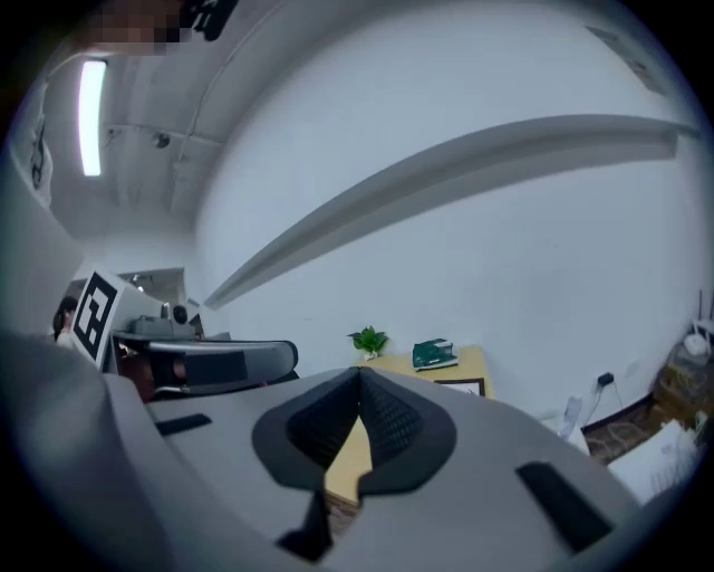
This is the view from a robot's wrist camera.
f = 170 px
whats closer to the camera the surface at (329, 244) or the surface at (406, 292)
the surface at (406, 292)
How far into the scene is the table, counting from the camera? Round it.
around 65 centimetres
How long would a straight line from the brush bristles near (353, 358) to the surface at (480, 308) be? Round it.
not in this picture
